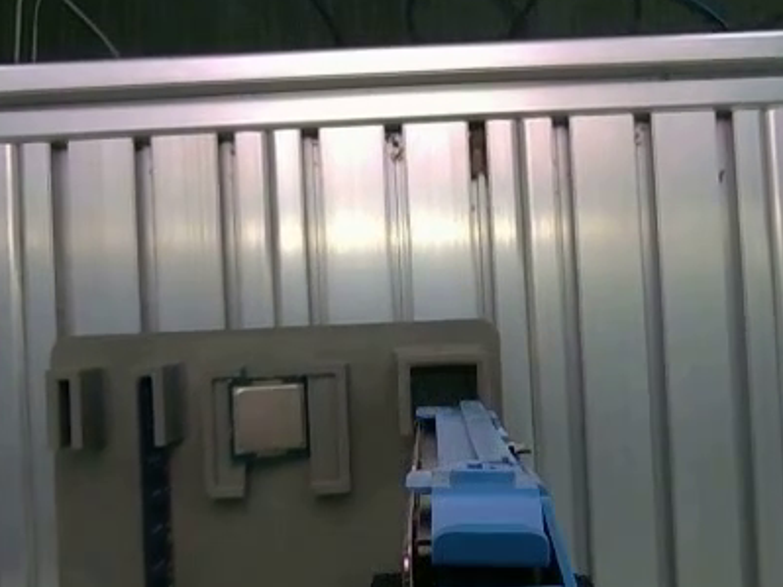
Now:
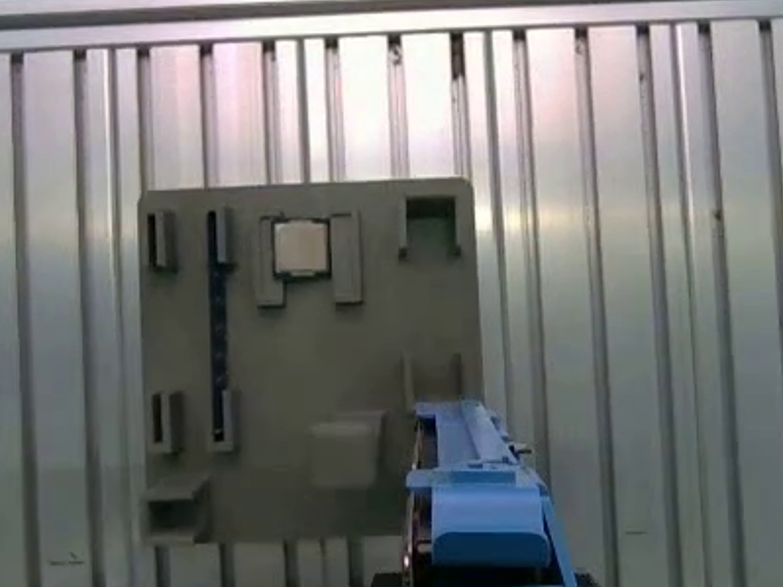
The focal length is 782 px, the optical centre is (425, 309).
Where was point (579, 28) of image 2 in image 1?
[640, 114]
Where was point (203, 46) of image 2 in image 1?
[137, 138]
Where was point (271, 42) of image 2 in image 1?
[229, 133]
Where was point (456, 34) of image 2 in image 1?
[475, 122]
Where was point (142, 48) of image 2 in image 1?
[56, 141]
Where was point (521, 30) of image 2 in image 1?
[562, 117]
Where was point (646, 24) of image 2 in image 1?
[727, 108]
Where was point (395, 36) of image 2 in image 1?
[394, 124]
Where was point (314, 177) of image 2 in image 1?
[288, 318]
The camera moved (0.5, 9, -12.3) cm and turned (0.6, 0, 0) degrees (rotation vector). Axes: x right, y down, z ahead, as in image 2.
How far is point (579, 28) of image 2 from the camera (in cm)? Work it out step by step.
In image 1: (640, 114)
Lens distortion: small
With the camera's turn undone = (640, 114) rotated by (-0.6, 0, 0) degrees = (639, 123)
Shift in y = 123 - 28 = 95 px
Pixels from centre = 123 - 309 = -186 px
Depth = (focal length * move down - pixels from centre * move ahead) / shift = (782 * 9 - (-186) * (-12.3)) / 95 = (7038 - 2287.8) / 95 = 4750.2 / 95 = 50.0 cm
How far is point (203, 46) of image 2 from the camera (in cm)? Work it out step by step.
In image 1: (137, 138)
Lens distortion: small
With the camera's turn undone = (137, 138) rotated by (-0.6, 0, 0) degrees = (138, 147)
Shift in y = 147 - 46 = 101 px
Pixels from centre = 147 - 309 = -162 px
Depth = (focal length * move down - pixels from centre * move ahead) / shift = (782 * 9 - (-162) * (-12.3)) / 101 = (7038 - 1992.6) / 101 = 5045.4 / 101 = 50.0 cm
